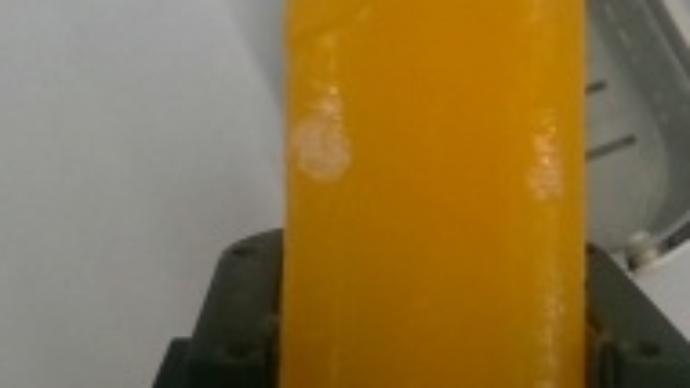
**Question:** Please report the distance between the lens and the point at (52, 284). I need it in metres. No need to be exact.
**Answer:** 0.22

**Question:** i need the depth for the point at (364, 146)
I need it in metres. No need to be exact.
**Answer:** 0.08

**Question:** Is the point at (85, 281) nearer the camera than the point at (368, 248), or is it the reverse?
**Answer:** point at (368, 248)

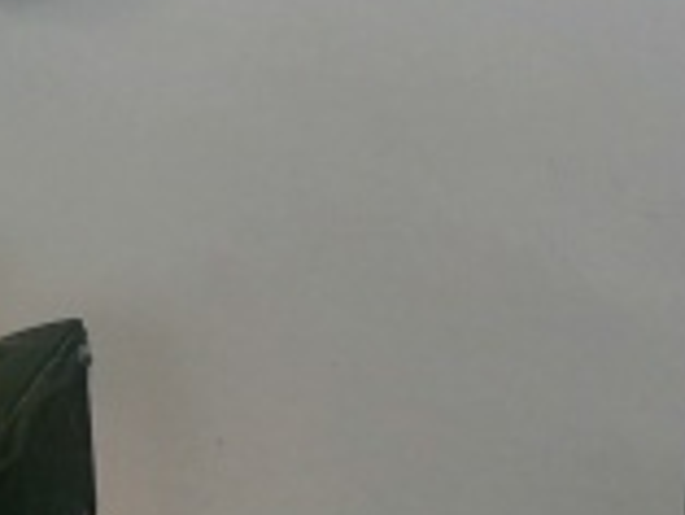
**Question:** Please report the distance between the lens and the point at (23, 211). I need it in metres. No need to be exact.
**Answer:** 0.25

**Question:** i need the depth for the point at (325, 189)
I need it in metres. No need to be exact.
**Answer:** 0.25

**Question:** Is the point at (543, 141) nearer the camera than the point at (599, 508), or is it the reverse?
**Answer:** point at (599, 508)

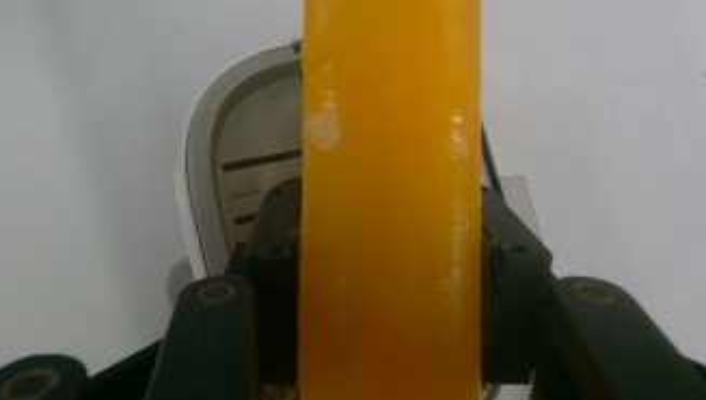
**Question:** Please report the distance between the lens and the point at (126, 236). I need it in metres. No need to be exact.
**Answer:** 0.17

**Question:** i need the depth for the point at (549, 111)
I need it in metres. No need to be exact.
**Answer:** 0.18

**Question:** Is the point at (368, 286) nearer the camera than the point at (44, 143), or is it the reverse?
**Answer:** point at (368, 286)

